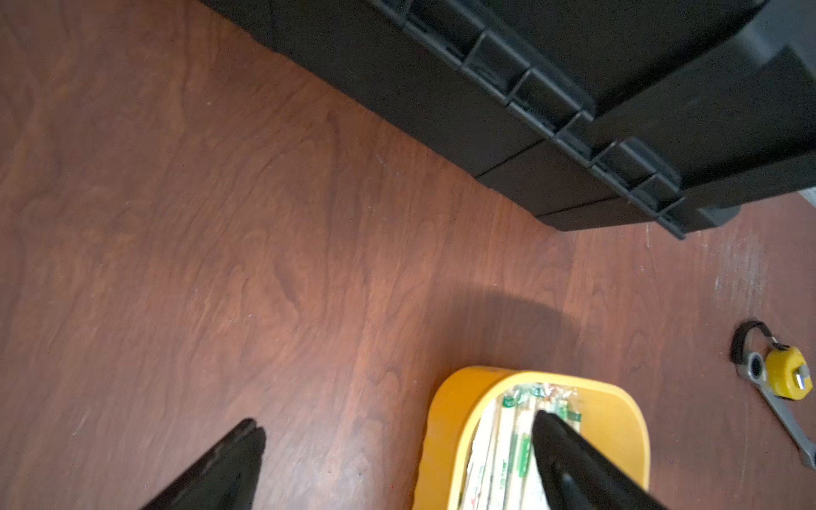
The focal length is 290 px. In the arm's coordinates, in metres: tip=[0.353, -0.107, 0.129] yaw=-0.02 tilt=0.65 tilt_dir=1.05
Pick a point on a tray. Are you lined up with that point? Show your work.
Tray: pixel (449, 423)
Going straight down, the gripper lands at: (346, 349)
Gap right in the image ≈ 0.063 m
Gap up in the image ≈ -0.042 m
Image right, in the arm's axes = (cos(yaw), sin(yaw)) = (cos(-0.02), sin(-0.02)) = (1.000, -0.020)
Image up, in the arm's axes = (-sin(yaw), cos(yaw)) = (0.020, 1.000)
Move = gap right × image right + gap up × image up = 0.063 × (1.000, -0.020) + (-0.042) × (0.020, 1.000) = (0.062, -0.043) m
New position = tip + move = (0.353, -0.107) + (0.062, -0.043) = (0.415, -0.150) m
Length of the move = √(0.062² + (-0.043)²) = 0.075 m
Lined up (within 0.02 m)? 0.075 ≥ 0.02, so no
